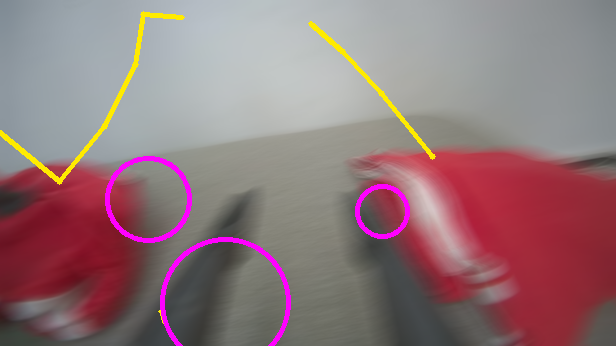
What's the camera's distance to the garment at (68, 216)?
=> 0.148 meters
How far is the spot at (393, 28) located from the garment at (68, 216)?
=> 0.552 meters
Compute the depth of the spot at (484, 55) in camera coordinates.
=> 0.502 meters
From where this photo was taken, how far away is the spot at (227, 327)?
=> 0.146 meters
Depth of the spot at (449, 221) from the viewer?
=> 0.168 meters
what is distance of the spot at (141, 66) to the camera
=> 0.452 meters
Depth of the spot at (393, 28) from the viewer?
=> 0.462 meters
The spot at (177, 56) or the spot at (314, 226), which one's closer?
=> The spot at (314, 226)
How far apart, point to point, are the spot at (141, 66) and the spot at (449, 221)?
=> 0.567 meters
